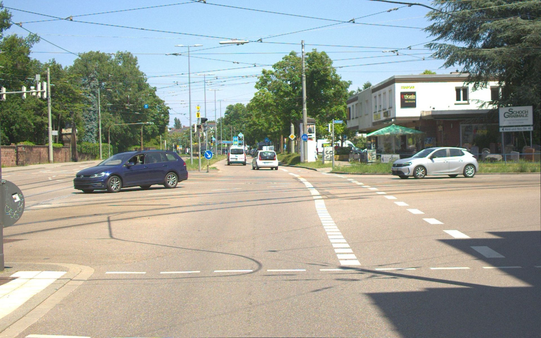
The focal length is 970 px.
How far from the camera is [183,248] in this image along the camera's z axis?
14789 mm

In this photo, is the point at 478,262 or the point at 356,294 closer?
the point at 356,294

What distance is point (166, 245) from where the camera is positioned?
1521 centimetres

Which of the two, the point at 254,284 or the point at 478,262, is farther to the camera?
the point at 478,262

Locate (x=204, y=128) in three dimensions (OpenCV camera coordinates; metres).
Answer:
(-4.39, -2.50, 65.70)

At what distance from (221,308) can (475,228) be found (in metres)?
9.44

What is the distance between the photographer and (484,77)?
63.7m

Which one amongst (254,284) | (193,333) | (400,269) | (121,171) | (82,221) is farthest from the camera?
(121,171)

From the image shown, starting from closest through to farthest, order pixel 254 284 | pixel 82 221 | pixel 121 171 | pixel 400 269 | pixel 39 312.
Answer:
pixel 39 312, pixel 254 284, pixel 400 269, pixel 82 221, pixel 121 171

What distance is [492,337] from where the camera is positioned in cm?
796

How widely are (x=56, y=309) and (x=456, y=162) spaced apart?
36.1m

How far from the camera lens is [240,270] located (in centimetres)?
1201

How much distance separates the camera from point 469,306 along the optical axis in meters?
9.41

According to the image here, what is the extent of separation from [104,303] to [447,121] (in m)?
67.6

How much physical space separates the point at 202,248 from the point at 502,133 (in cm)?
5708

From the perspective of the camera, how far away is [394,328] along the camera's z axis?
27.2ft

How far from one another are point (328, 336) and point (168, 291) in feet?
9.60

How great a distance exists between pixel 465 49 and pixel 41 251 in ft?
167

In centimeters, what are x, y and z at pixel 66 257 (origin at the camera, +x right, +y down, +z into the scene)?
(-289, 131, 1378)

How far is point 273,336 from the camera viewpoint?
8.08 metres

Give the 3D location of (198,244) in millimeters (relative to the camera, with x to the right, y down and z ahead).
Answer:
(-1115, 1243, 15257)

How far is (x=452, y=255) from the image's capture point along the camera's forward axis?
13.5 meters

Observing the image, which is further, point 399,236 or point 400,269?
point 399,236
